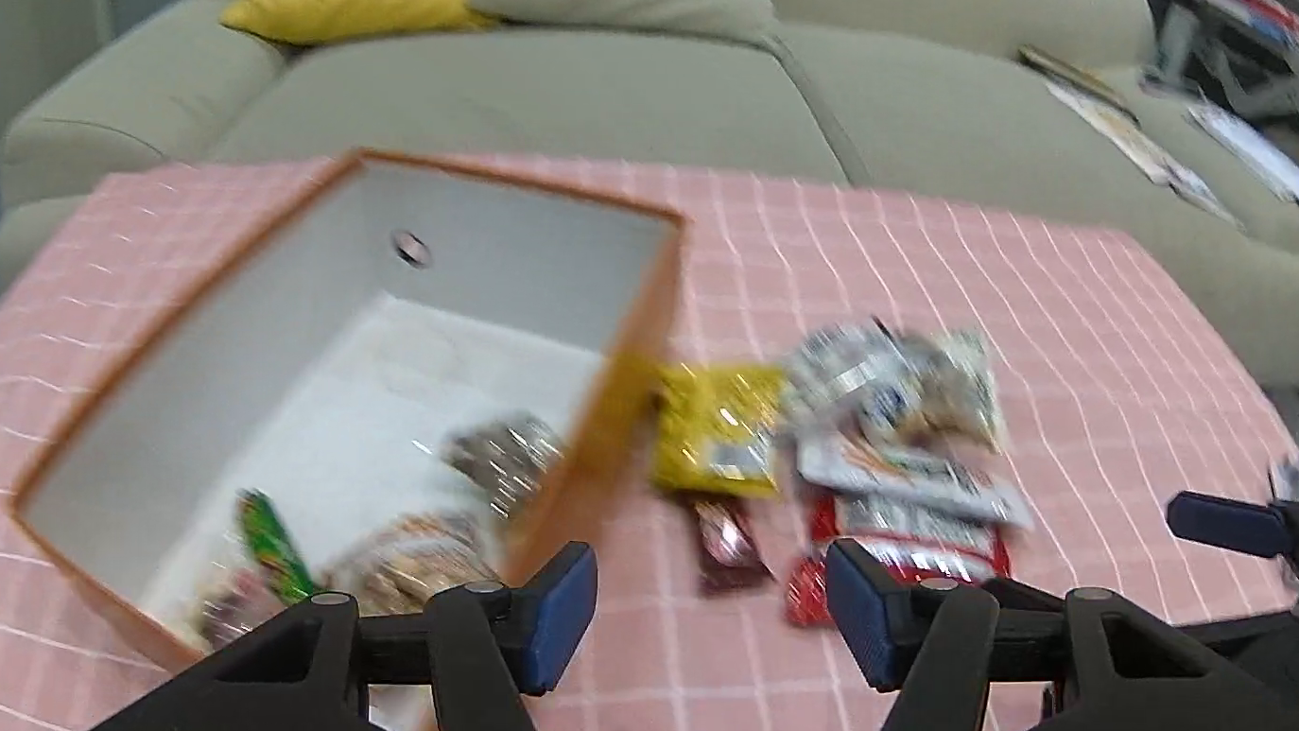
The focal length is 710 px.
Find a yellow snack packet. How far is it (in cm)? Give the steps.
Position in the image: (718, 415)
Edge pixels: (659, 425), (775, 431)
Size in the image = √((775 - 659)² + (431 - 425)²) = 116 px
Real size ≈ 6.0 cm
Distance = focal length · real size / size in the image = 710 · 6.0 / 116 = 36.7 cm
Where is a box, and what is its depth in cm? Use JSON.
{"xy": [424, 300], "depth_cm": 43.1}
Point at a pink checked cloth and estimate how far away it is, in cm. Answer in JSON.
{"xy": [1129, 402], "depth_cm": 47.4}
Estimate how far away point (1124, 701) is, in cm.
6.1
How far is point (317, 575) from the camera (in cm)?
29.3
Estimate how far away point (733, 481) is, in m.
0.345
